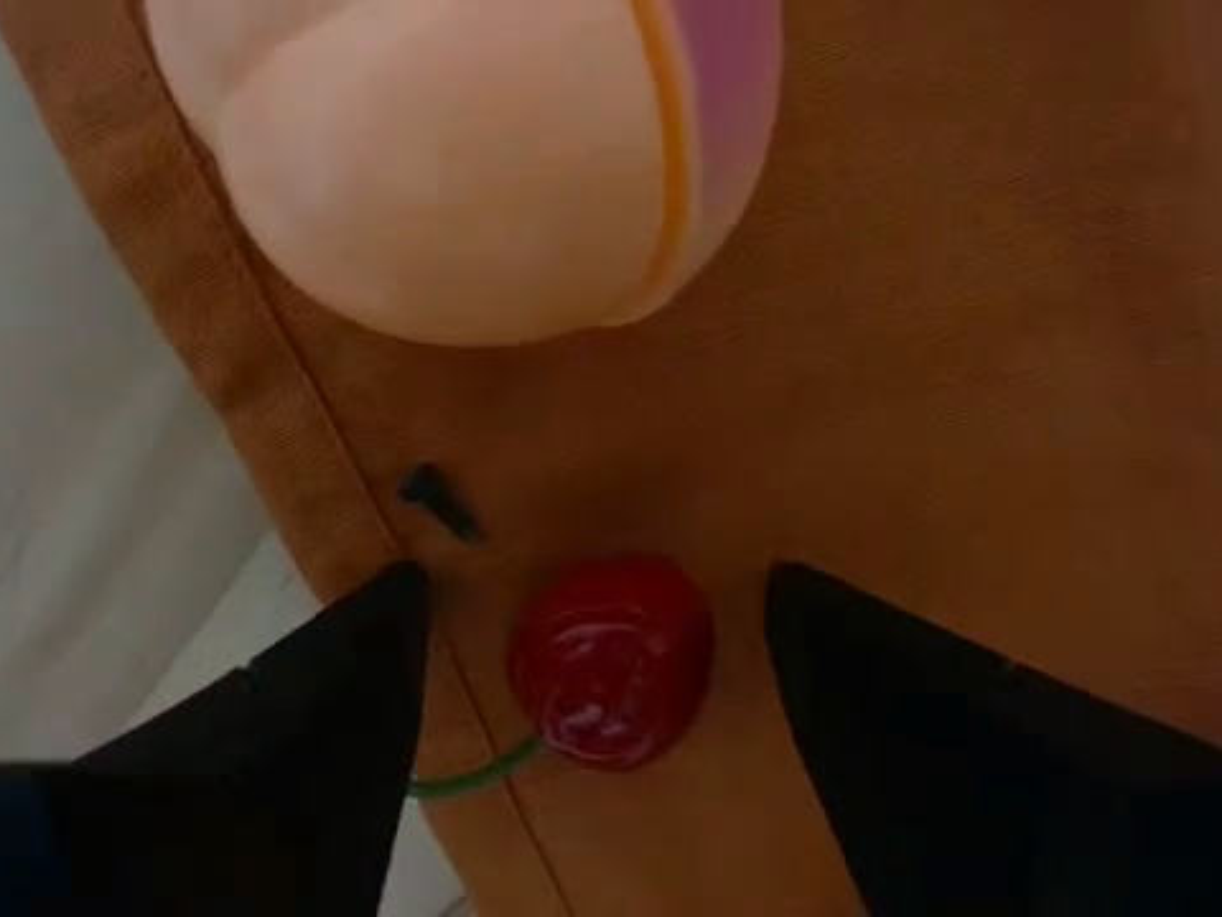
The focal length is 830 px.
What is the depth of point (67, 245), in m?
0.10
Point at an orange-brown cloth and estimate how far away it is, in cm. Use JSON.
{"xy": [978, 383], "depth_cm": 10.0}
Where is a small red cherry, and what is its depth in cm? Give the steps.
Location: (612, 661)
Opposite edges: (548, 586), (572, 760)
Size in the image = sqrt((572 - 548)**2 + (760 - 586)**2) = 176 px
True size ~ 2.1 cm
Distance = focal length * true size / size in the image = 830 * 2.1 / 176 = 9.9 cm
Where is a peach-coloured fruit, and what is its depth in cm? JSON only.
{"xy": [467, 154], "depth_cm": 5.9}
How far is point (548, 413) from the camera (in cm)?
10.2
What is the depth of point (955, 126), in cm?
9.3
